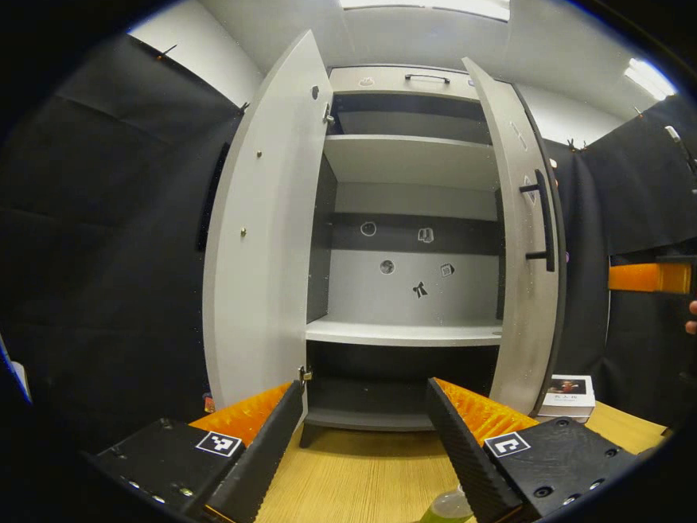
Q1. So how far away from us is pixel (213,337) in this picture?
A1. 17.9 centimeters, roughly.

Q2. is pixel (358,422) more distant from the lens than pixel (445,294)
Answer yes or no.
A2. no

Q3. Depth of pixel (376,331) from the viewer?
A3. Maybe 46.7 centimeters.

